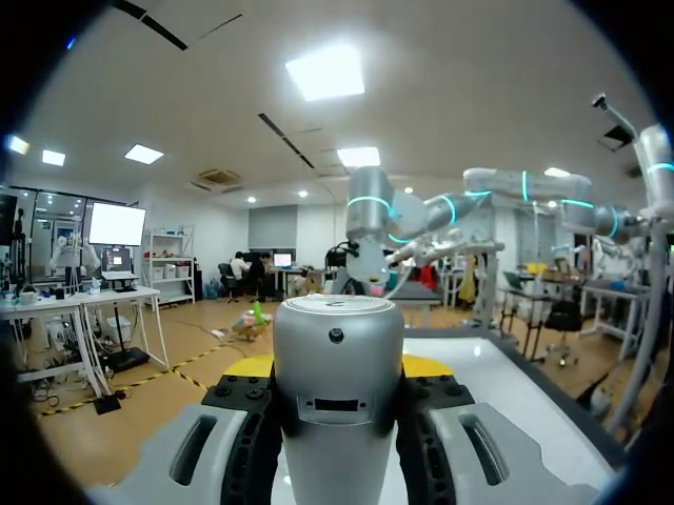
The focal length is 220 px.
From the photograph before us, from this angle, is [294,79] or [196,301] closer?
[294,79]

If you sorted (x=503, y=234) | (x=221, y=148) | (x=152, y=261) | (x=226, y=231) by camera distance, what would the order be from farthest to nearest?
(x=226, y=231) → (x=503, y=234) → (x=152, y=261) → (x=221, y=148)

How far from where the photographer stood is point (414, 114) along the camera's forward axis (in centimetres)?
201.0

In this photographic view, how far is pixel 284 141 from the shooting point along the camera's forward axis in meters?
2.677

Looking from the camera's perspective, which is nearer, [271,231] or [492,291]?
[492,291]

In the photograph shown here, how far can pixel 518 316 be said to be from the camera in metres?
2.872

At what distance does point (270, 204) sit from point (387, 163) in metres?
3.164

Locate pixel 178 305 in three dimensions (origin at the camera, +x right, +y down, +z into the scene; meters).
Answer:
(-3.300, 0.917, 3.547)

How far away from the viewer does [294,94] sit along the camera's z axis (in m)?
1.713

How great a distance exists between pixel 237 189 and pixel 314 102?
3218mm

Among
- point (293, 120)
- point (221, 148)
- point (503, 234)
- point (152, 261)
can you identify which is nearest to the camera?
point (293, 120)

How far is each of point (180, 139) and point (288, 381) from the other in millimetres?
3371

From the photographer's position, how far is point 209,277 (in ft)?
15.180

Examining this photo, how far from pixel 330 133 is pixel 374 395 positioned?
9.816ft

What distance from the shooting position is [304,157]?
322.2cm

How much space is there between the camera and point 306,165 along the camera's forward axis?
354.0 cm

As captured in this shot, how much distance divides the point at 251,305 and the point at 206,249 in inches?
70.41

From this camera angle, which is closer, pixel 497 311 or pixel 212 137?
pixel 212 137

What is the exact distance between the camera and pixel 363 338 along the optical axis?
70 mm

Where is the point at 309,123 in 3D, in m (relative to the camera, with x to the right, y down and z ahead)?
(-0.398, -1.639, 2.293)

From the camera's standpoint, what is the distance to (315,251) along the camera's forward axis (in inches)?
204.61

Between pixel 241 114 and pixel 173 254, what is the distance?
3402 millimetres

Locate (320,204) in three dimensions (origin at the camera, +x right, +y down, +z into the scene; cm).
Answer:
(-51.4, -132.4, 518.0)
